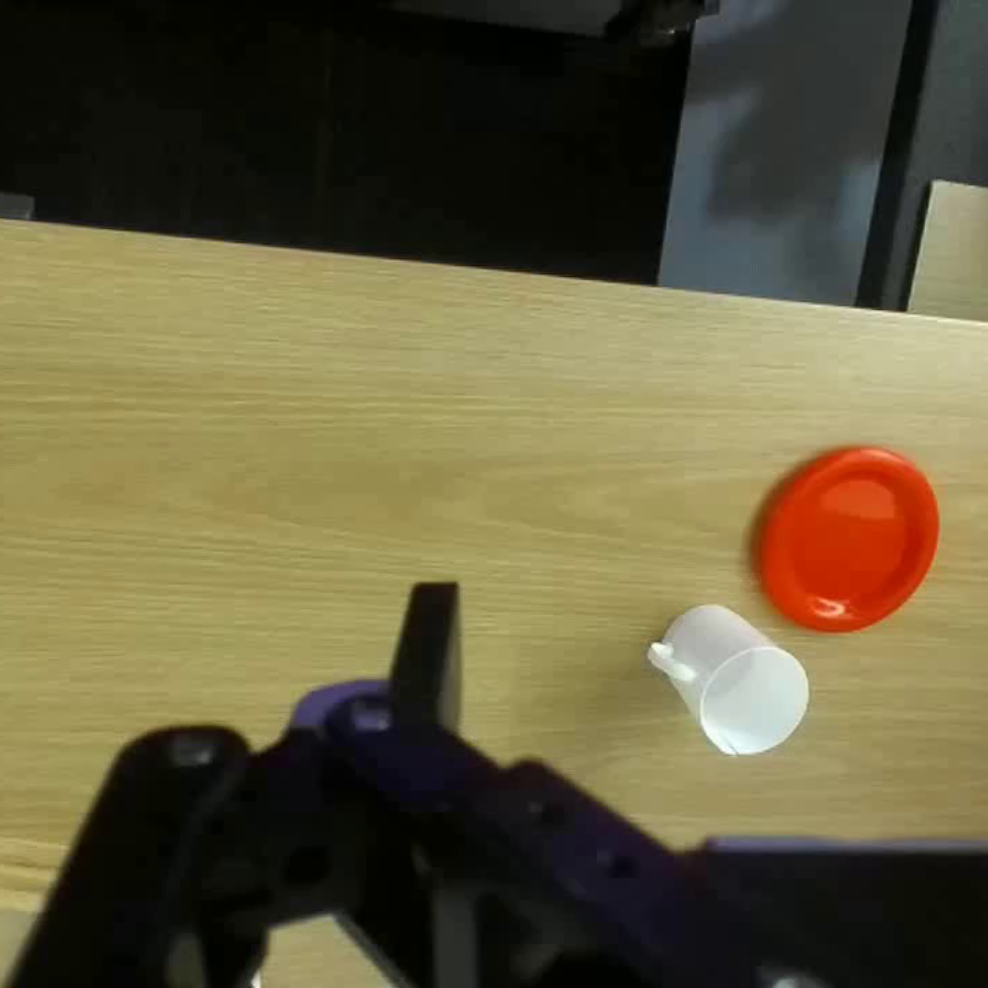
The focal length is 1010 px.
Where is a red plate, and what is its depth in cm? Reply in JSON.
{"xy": [848, 533], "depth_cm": 70.1}
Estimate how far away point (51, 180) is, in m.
1.194
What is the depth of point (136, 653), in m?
0.620
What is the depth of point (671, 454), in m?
0.661
